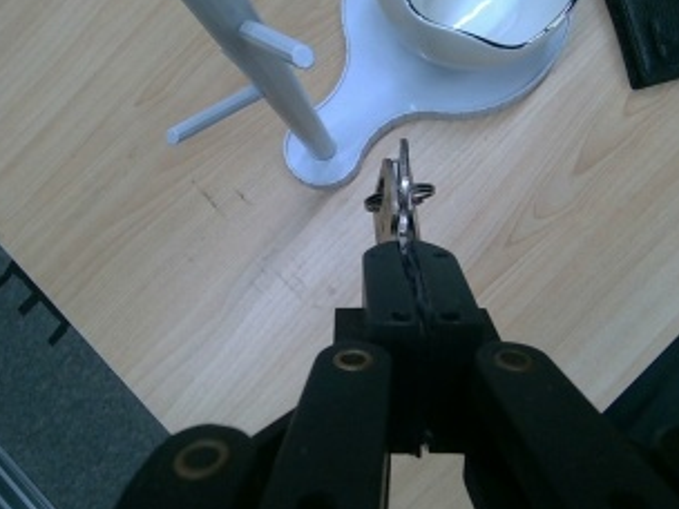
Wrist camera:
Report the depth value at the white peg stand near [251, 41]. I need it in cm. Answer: 17.2 cm
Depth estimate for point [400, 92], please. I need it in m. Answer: 0.351 m
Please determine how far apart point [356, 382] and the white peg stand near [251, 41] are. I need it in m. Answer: 0.144 m
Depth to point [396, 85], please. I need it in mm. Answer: 352 mm
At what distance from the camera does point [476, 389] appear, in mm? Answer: 73 mm
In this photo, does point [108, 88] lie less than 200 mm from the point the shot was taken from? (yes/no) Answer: No
